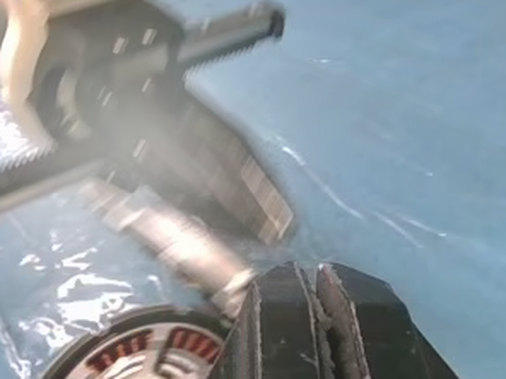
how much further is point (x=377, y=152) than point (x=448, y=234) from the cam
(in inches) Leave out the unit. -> 2.3
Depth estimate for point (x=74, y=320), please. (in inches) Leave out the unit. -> 12.6
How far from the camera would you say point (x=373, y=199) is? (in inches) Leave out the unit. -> 12.5
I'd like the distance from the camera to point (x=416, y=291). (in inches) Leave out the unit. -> 10.6
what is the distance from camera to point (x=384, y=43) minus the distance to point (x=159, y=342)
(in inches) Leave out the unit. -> 6.6
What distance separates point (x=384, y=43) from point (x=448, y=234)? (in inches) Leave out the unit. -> 6.9
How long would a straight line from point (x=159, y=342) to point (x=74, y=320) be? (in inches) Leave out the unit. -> 3.2
